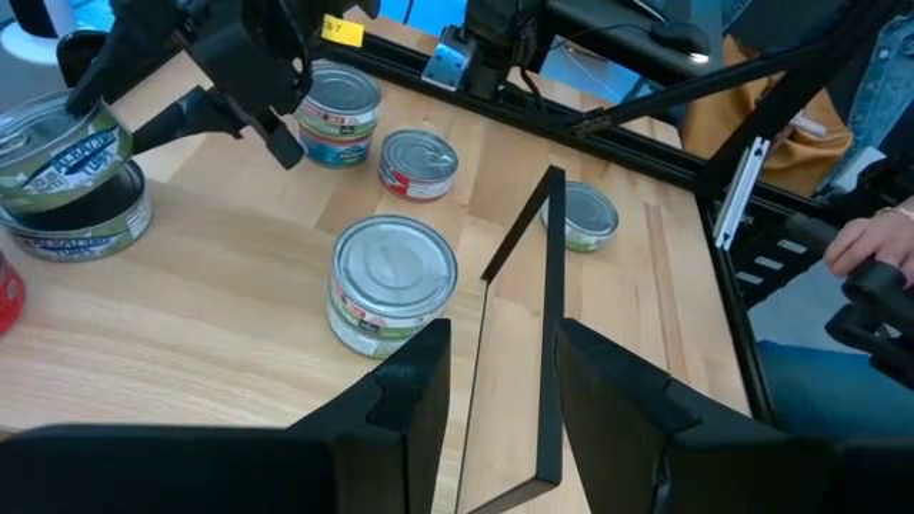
[request] Assuming the gripper stays put, which way should the tin seen at (80, 233) be moved to align with it? Answer left or right.
[reply] right
[request] For horizontal centring in the photo, must the can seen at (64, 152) travel left or right?
[reply] right
[request] Judging by the image, which way, down or up, should the can go to reach the tin seen at (80, 233)?
[reply] down
